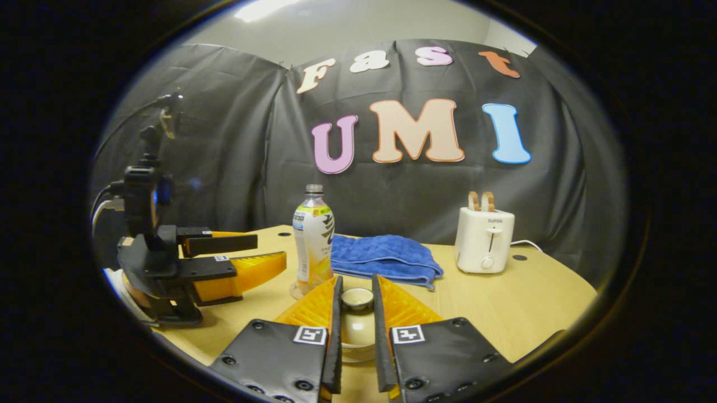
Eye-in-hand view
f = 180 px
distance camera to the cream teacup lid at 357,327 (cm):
8.8
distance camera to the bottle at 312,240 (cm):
25.1
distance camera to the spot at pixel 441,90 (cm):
60.5
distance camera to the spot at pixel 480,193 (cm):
58.0
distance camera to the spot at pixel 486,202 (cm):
42.0
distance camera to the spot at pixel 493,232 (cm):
31.1
